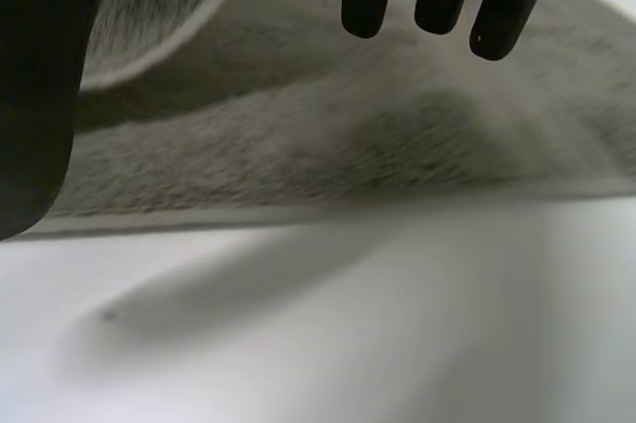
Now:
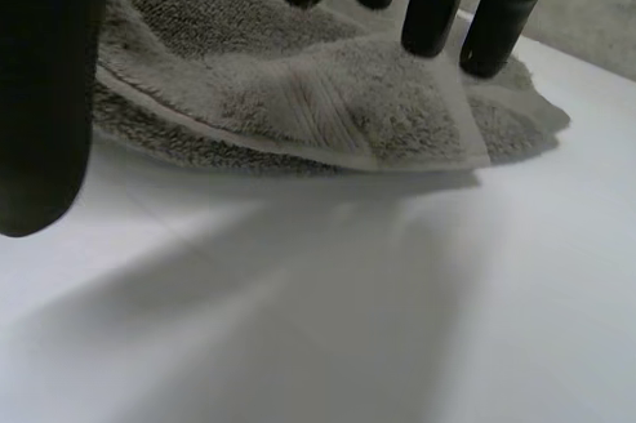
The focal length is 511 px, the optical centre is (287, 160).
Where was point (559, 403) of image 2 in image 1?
out of view
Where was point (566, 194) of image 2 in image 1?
out of view
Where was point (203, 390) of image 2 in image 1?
out of view
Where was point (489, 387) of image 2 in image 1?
out of view
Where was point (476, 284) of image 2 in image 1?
out of view
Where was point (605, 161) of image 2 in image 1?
out of view
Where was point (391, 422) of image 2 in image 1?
out of view
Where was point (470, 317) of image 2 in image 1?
out of view
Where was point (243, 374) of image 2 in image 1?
out of view
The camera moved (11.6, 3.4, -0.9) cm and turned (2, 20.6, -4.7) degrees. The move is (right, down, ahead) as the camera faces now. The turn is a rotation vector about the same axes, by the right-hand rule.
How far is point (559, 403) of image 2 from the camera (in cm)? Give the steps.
Match in image 1: out of view, so can't triangulate
Estimated depth ≈ 15.1 cm
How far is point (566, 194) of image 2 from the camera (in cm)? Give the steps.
Match in image 1: out of view, so can't triangulate
Estimated depth ≈ 25.6 cm
